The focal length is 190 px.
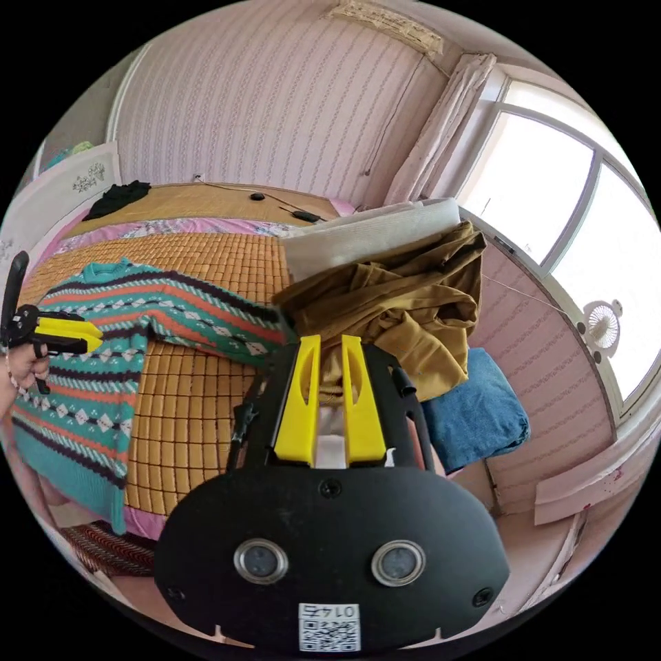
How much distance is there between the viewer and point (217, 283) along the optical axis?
1.501 feet

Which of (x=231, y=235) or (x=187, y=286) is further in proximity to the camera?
(x=231, y=235)

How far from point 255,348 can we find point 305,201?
1314 millimetres

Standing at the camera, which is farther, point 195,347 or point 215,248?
point 215,248

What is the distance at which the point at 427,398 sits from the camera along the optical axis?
11.67 inches

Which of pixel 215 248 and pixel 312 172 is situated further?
pixel 312 172

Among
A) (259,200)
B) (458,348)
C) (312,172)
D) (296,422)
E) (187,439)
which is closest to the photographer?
(296,422)

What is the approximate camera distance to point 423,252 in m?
0.24

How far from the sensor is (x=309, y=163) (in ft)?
4.04

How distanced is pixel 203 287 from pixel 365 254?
1.307 ft

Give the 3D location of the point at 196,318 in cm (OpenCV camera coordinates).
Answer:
(-28.6, -4.0, 35.0)

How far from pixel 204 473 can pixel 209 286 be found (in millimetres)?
398

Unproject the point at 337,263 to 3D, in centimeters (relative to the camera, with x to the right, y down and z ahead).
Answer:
(0.7, -8.9, 22.2)

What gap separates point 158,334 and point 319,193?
176.7 cm

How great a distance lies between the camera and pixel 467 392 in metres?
0.33

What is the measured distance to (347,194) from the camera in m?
1.53

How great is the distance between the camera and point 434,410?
0.959 ft

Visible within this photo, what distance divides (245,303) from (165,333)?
0.631ft

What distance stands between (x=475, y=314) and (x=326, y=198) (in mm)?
1730

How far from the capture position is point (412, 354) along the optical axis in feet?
0.91

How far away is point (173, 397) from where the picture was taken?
26.0 cm

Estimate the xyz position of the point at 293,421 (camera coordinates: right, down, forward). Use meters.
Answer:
(-0.014, 0.032, 0.068)

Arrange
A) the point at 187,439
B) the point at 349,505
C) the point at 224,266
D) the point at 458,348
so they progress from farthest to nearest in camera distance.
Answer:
the point at 224,266 > the point at 458,348 > the point at 187,439 > the point at 349,505
